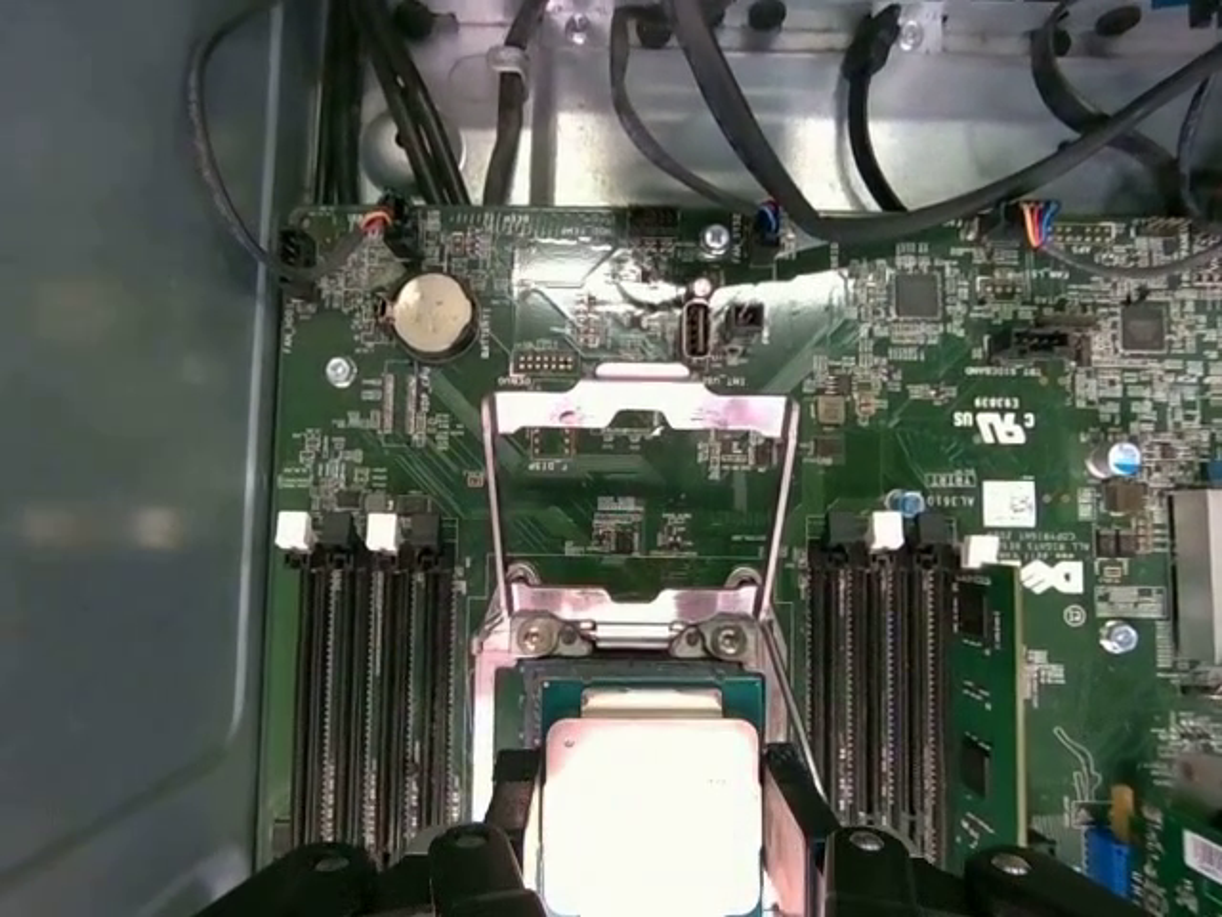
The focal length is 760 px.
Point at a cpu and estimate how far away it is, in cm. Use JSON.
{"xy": [650, 812], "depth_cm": 14.7}
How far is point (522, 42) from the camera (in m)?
0.209
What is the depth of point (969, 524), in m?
0.188
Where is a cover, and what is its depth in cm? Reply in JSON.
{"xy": [638, 405], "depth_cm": 14.6}
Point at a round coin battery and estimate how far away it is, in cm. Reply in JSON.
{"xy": [436, 314], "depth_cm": 18.7}
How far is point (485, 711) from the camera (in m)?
0.183
